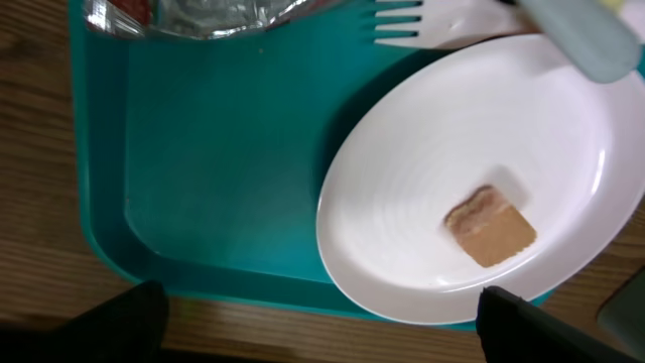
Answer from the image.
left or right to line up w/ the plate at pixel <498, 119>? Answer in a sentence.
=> To grasp the plate at pixel <498, 119>, the jaws have to slide right.
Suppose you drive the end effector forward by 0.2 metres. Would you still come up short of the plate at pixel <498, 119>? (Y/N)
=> N
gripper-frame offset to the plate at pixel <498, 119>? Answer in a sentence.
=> The hand-frame displacement from the fingertips to the plate at pixel <498, 119> is 0.093 metres right, 0.026 metres up and 0.099 metres forward.
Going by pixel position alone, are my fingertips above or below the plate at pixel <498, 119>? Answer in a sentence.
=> In the picture, the fingertips are below the plate at pixel <498, 119>.
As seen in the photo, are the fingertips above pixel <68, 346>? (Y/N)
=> Y.
